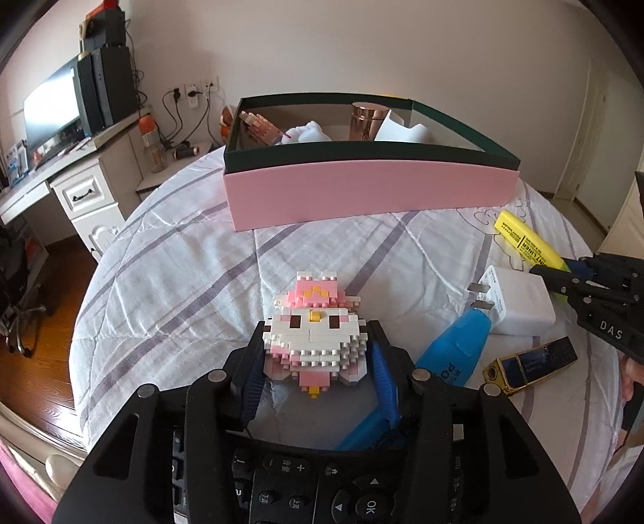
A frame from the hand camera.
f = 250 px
Could you figure out which of the spot at <479, 371> and the spot at <275, 105> is farther away?
Answer: The spot at <275, 105>.
The spot at <153, 169> or the spot at <314, 398>: which one is nearer the camera?
Answer: The spot at <314, 398>.
90 in: is the spot at <296, 81> farther than that from the camera? Return a boolean.
Answer: False
how far between the spot at <153, 169> and the spot at <275, 105>
(Unit: inches)
Answer: 34.4 in.
camera to the spot at <154, 238> distance pls
(Unit: inches)
Answer: 6.3 in.
In this image, is the spot at <345, 209> over 20 in away from the camera? Return a boolean.
Answer: False
